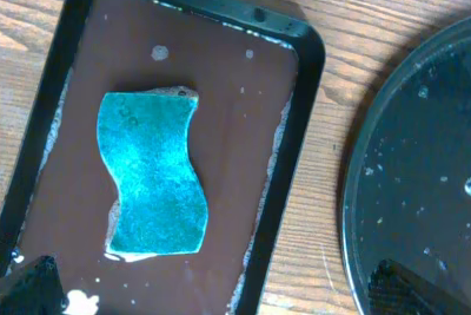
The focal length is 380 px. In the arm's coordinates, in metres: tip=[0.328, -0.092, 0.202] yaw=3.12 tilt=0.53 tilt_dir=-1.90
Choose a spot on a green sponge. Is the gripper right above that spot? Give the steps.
Green sponge: pixel (159, 225)
Spot straight below the gripper: (170, 200)
Error right in the picture ~ -0.008 m
Error up in the picture ~ -0.017 m
Picture right, in the arm's axes = (cos(yaw), sin(yaw)) = (cos(3.12), sin(3.12)) = (-1.000, 0.022)
Picture up, in the arm's axes = (-sin(yaw), cos(yaw)) = (-0.022, -1.000)
Move = error right * picture right + error up * picture up = -0.008 * (-1.000, 0.022) + (-0.017) * (-0.022, -1.000) = (0.008, 0.017) m
New position = tip + move = (0.328, -0.092) + (0.008, 0.017) = (0.336, -0.075) m
Distance to move = sqrt(0.008**2 + 0.017**2) = 0.019 m
Lined up (within 0.02 m)? 0.019 < 0.02, so yes
